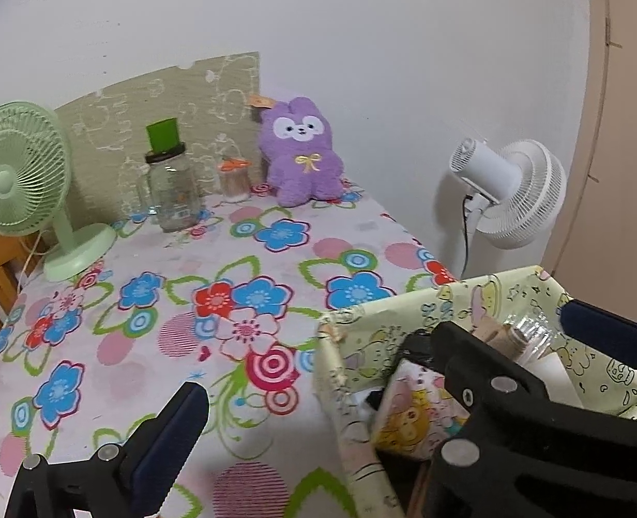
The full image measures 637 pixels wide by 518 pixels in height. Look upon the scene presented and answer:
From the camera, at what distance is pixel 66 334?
12.62 inches

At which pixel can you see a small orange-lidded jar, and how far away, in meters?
[233,179], 0.564 meters

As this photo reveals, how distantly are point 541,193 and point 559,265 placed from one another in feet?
2.242

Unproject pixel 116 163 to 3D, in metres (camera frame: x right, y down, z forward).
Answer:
(-0.413, -0.206, 0.536)

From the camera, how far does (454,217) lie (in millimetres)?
886

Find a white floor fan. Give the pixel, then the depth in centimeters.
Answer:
(515,192), 61.7 centimeters

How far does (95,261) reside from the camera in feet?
1.517

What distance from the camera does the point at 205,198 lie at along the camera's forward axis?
0.622 meters

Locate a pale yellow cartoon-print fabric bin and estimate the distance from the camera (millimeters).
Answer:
[592, 371], 158 millimeters

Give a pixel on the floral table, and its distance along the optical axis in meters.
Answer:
(242, 254), 0.437 meters

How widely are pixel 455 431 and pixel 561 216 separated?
1.211 m

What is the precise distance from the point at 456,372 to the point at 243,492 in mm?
192

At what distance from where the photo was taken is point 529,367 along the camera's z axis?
18.0cm

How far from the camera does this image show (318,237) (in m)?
0.461

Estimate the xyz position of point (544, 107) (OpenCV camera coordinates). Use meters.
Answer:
(0.700, -0.511, 0.744)

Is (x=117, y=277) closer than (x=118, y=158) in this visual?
Yes

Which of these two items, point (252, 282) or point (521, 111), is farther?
point (521, 111)

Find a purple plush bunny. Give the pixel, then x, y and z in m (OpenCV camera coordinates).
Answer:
[302,151], at (-0.030, -0.186, 0.532)

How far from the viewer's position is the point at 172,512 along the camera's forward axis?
0.162 m

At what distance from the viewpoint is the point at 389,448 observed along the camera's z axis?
0.137m

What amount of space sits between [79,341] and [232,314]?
214 mm

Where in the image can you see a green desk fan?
(20, 175)

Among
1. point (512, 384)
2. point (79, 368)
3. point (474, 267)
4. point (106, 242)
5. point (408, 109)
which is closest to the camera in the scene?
point (512, 384)
